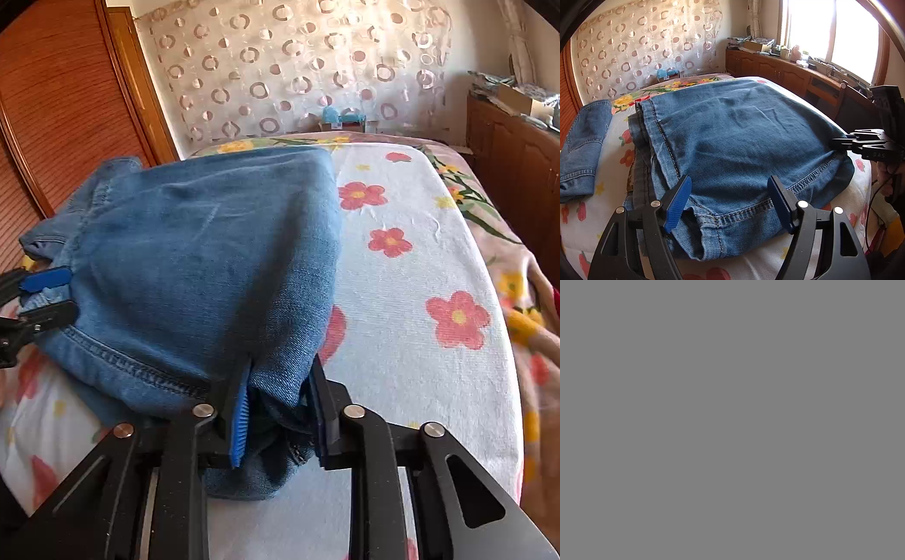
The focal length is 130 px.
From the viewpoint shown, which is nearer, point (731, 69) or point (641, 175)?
point (641, 175)

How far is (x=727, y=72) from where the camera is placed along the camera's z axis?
1.962m

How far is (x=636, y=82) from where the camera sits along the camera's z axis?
1341 mm

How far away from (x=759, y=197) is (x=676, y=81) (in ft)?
4.358

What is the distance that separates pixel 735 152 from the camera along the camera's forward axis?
5.10 inches

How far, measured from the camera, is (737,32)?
1.587 meters

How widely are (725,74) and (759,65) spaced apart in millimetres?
453

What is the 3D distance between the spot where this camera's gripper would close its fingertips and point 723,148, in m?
0.032

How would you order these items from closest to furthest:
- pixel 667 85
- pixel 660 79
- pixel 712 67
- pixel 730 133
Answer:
pixel 730 133, pixel 667 85, pixel 660 79, pixel 712 67

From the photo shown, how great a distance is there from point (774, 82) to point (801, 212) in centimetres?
151.0

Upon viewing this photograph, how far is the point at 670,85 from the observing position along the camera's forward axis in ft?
3.485

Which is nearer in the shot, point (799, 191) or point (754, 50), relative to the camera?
point (799, 191)

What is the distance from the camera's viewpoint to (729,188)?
10.8 cm

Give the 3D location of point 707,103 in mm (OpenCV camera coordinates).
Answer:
(-30, -59, 177)

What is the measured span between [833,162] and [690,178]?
17.9 centimetres

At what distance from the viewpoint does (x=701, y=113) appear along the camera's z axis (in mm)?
161

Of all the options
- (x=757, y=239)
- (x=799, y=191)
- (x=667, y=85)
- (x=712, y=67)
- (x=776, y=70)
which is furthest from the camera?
(x=712, y=67)

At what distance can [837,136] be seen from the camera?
0.513 feet

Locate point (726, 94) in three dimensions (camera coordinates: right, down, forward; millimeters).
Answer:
(-4, -83, 205)

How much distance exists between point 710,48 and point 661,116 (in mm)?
2018

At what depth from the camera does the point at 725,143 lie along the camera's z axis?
134 mm

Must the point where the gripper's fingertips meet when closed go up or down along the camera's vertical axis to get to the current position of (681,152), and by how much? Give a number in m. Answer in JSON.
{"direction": "up", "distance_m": 0.028}

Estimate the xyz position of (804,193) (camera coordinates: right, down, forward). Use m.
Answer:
(0.075, 0.048, 0.113)

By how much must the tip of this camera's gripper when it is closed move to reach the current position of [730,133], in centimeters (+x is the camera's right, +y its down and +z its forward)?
(0.2, -4.8, 1.6)

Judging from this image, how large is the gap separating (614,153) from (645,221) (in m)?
0.193

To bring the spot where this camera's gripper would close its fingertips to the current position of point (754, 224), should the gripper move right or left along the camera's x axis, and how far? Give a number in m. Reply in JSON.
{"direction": "right", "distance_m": 0.020}
